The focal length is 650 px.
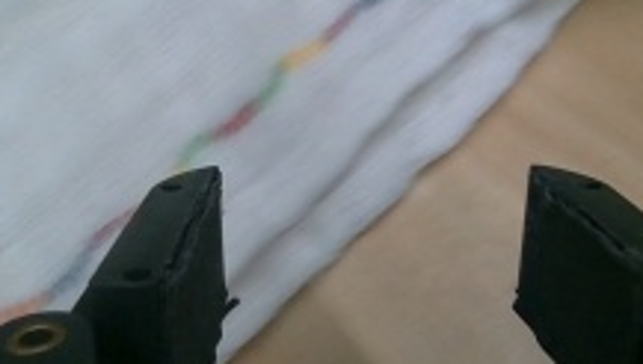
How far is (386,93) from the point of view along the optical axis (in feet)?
0.562

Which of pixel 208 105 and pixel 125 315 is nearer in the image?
pixel 125 315

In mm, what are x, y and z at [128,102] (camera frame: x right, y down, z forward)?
(-49, -21, 164)

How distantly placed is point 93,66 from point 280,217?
0.065m

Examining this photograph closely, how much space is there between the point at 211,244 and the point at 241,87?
8.4 cm

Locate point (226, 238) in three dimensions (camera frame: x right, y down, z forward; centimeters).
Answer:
(-2.2, 1.3, 14.9)

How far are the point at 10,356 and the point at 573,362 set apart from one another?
68 mm

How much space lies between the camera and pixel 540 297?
94 millimetres

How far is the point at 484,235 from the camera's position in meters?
0.155

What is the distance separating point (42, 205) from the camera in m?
0.149

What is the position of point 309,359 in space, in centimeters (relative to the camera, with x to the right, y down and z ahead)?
(-0.3, 3.8, 13.9)

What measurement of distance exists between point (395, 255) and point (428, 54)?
0.060 meters

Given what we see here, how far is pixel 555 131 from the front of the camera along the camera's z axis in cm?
17.1

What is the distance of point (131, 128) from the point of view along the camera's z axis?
160mm

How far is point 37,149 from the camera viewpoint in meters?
0.155

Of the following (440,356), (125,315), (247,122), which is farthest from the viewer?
(247,122)

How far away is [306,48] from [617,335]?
121 mm

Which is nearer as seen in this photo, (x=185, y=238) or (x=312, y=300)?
(x=185, y=238)

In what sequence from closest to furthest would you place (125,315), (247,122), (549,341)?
1. (125,315)
2. (549,341)
3. (247,122)

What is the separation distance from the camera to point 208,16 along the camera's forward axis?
0.179 meters

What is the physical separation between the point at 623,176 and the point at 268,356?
102 millimetres

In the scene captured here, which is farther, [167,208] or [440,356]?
[440,356]

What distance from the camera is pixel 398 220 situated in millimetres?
155
